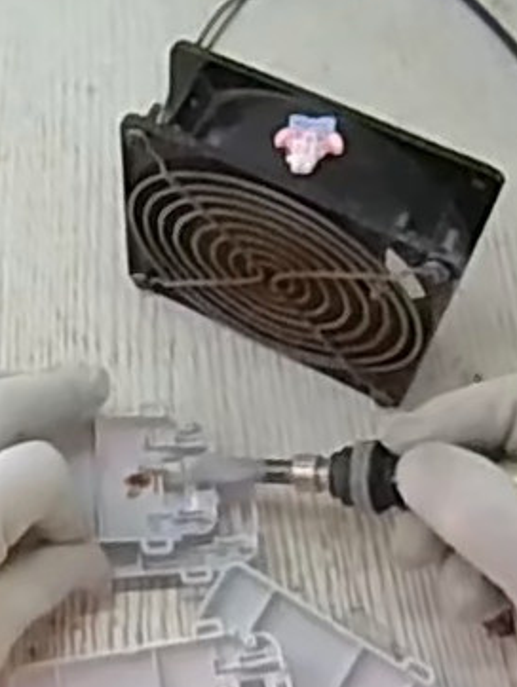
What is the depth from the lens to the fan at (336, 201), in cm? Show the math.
Opposite edges: (120, 124), (458, 285)
Physical size across the line of sight ≈ 13.7 cm
Apparent size = sqrt((458 - 120)^2 + (285 - 124)^2) = 374 px
Focal length ≈ 1200 px
Depth = focal length * physical size / apparent size = 1200 * 13.7 / 374 = 44.0 cm
